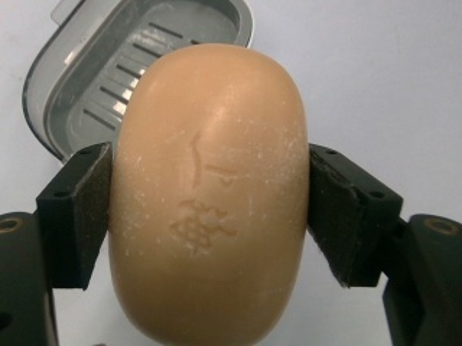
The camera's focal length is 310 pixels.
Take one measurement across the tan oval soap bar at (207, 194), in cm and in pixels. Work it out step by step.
True size: about 5.4 cm
Opposite edges: (112, 191), (306, 198)
Size in the image = sqrt((306 - 112)^2 + (198 - 191)^2) = 194 px
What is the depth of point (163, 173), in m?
0.079
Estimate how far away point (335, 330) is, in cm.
18.6
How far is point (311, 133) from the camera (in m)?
0.203
